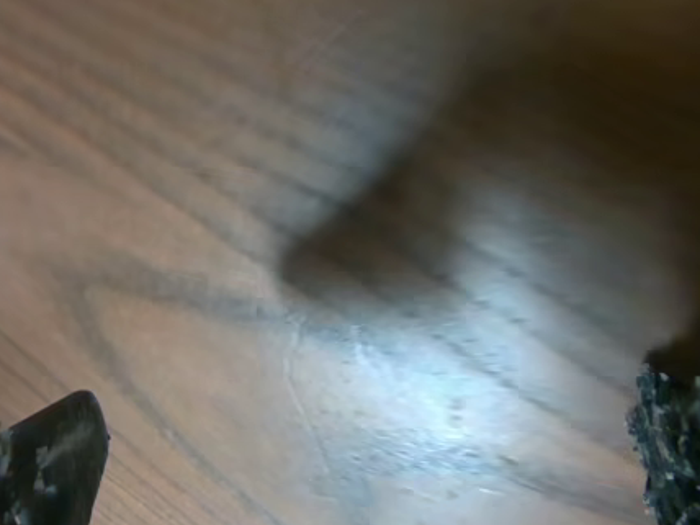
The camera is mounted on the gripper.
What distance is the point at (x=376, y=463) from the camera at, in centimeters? 12.8 centimetres
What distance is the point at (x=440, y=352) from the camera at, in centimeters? 11.0 centimetres
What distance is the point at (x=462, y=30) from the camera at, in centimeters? 8.8 centimetres
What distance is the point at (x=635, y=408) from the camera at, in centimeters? 9.6 centimetres
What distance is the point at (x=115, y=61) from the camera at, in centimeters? 12.2 centimetres
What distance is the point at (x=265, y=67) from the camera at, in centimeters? 10.6 centimetres
